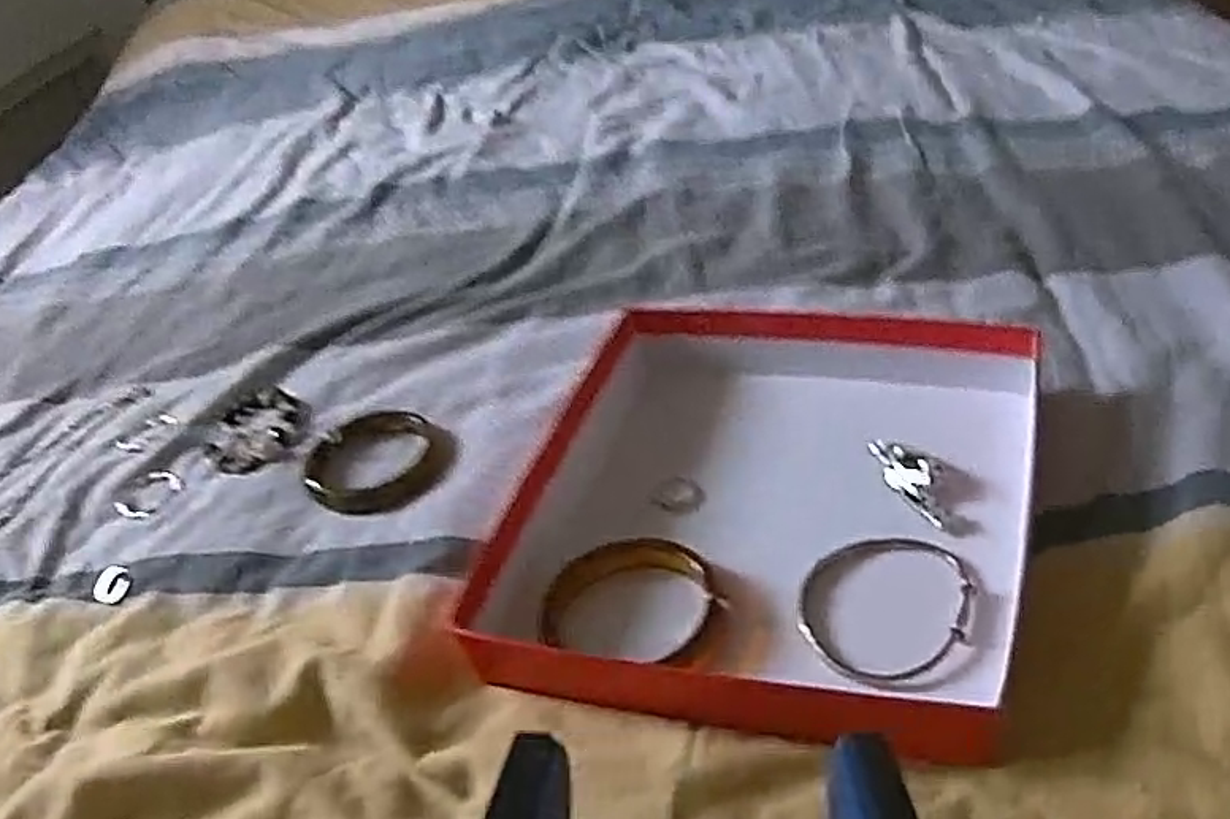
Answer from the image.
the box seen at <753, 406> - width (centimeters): 21.4
